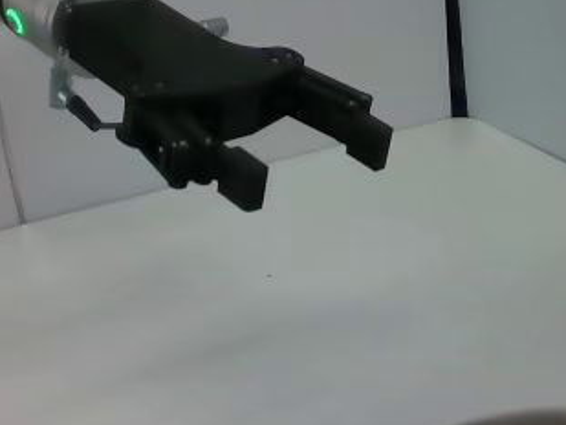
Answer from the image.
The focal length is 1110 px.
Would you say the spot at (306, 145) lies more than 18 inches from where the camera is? yes
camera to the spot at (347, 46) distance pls 38.7 inches
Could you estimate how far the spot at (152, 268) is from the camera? 32.6 inches
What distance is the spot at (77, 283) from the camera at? 32.3 inches
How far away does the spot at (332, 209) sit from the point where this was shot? 34.8 inches
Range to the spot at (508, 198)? 34.0 inches
